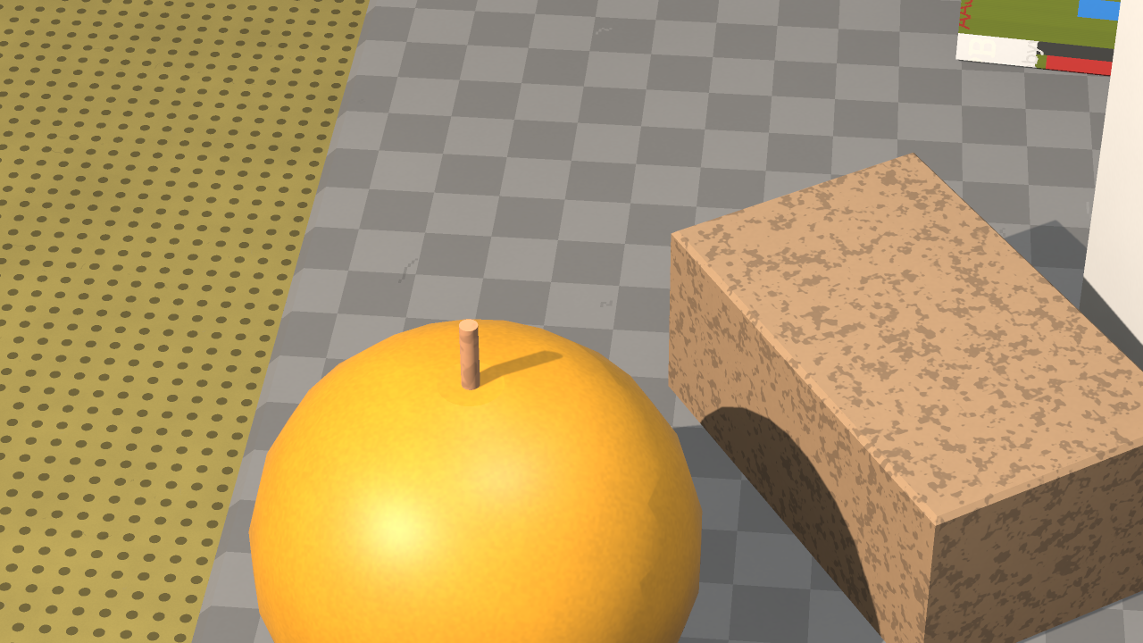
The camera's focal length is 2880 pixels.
The point at (978, 433) is how far from the camera in cm?
Answer: about 41.2 cm
The point at (496, 357) is how far from the camera in cm?
Answer: about 38.8 cm
The point at (817, 63) is how far from the camera in cm?
Answer: about 54.2 cm
The point at (908, 617) is how far from the camera in cm?
Answer: about 41.5 cm
The point at (478, 314) is how far from the camera in cm?
Answer: about 48.6 cm
The point at (524, 309) is how far from the camera in cm?
Answer: about 48.7 cm
